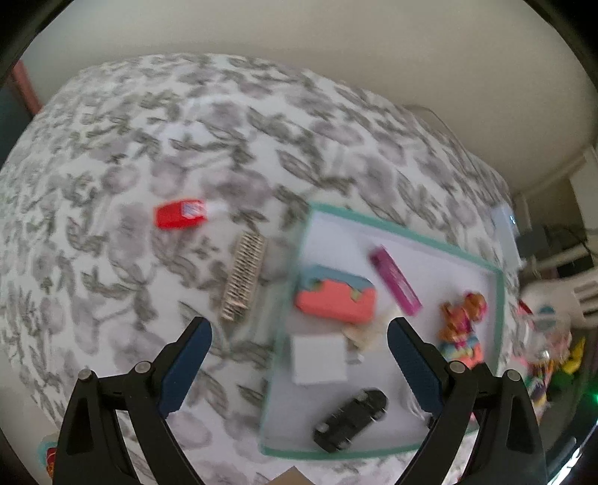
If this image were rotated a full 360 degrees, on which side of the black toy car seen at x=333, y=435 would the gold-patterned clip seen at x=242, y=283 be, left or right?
left
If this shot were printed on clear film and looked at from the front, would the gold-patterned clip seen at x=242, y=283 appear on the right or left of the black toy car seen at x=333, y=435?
left
